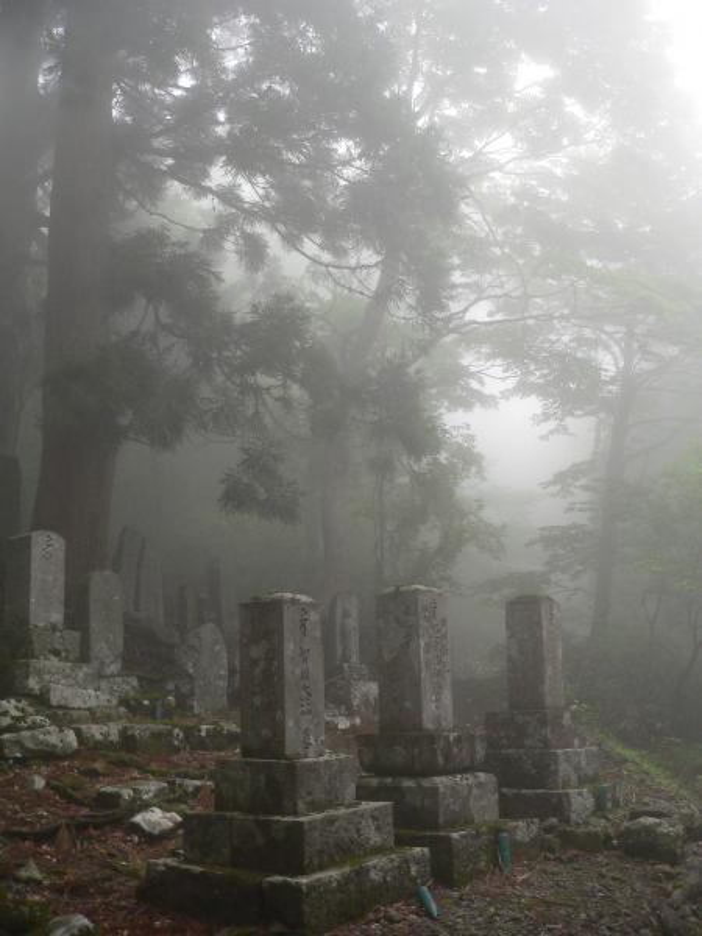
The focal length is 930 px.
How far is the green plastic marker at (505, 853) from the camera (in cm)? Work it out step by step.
Edges: (502, 831), (506, 871)
Real size across the line of sight ≈ 31.6 cm
Apparent size = √((506 - 502)² + (871 - 831)²) = 40 px
Depth = focal length · real size / apparent size = 930 · 31.6 / 40 = 734.7 cm
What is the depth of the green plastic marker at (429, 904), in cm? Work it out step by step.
Edges: (421, 884), (434, 920)
Real size across the line of sight ≈ 24.4 cm
Apparent size = √((434 - 421)² + (920 - 884)²) = 38 px
Depth = focal length · real size / apparent size = 930 · 24.4 / 38 = 597.2 cm
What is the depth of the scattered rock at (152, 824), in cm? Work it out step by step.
Edges: (132, 816), (178, 829)
Real size across the line of sight ≈ 35.6 cm
Apparent size = √((178 - 132)² + (829 - 816)²) = 48 px
Depth = focal length · real size / apparent size = 930 · 35.6 / 48 = 689.8 cm
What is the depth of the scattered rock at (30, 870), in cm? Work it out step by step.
Edges: (13, 875), (43, 875)
Real size across the line of sight ≈ 18.6 cm
Apparent size = 43 - 13 = 30 px
Depth = focal length · real size / apparent size = 930 · 18.6 / 30 = 576.6 cm
